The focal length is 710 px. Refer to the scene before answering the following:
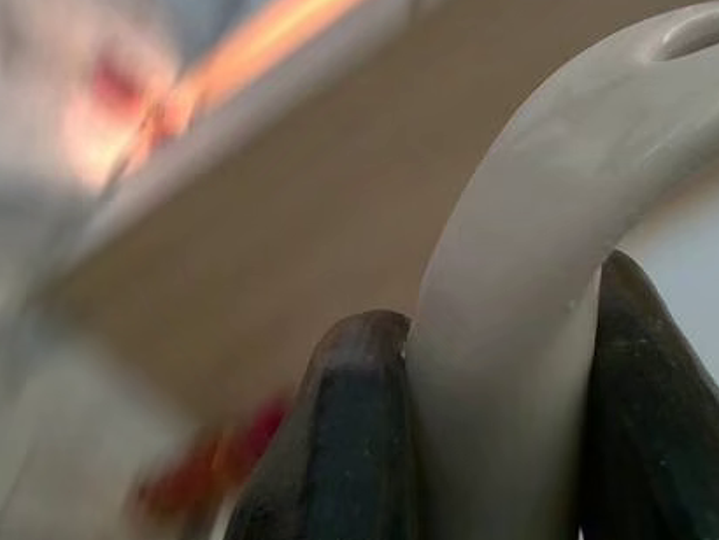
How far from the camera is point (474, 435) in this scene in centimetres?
7.3

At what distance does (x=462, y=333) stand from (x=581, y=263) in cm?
1.4

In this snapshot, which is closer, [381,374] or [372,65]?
[381,374]

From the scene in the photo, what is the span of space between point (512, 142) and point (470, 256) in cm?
1.3

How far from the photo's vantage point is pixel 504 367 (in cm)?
6.9

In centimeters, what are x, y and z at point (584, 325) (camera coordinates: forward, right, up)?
(6.8, 2.2, -0.5)

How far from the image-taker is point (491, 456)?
73mm

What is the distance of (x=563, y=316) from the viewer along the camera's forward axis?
2.64 inches

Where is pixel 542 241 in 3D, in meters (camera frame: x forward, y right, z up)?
(0.066, 0.017, 0.003)

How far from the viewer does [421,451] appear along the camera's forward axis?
0.250 ft

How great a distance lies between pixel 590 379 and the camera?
70mm

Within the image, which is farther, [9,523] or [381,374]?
[9,523]

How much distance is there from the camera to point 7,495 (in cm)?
97.7

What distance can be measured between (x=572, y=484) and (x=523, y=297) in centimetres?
2.2

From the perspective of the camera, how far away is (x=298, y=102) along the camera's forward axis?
950mm

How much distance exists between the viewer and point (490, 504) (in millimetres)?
76

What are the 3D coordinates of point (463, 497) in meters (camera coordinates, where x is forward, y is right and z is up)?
(0.076, 0.011, -0.025)

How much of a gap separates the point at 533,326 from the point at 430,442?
0.058ft
